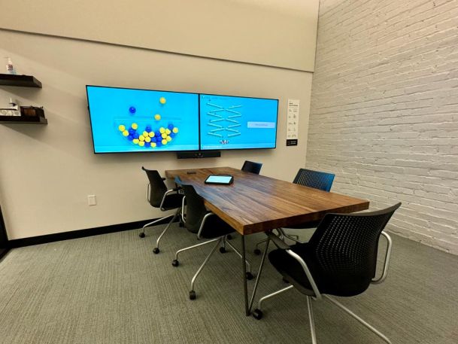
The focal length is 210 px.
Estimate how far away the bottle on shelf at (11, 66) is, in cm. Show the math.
Edges: (7, 57), (12, 74)
Actual size: about 17.3 cm
Size in the image = sqrt((12 - 7)^2 + (74 - 57)^2) = 18 px
Depth = focal length * actual size / size in the image = 210 * 17.3 / 18 = 201.8 cm
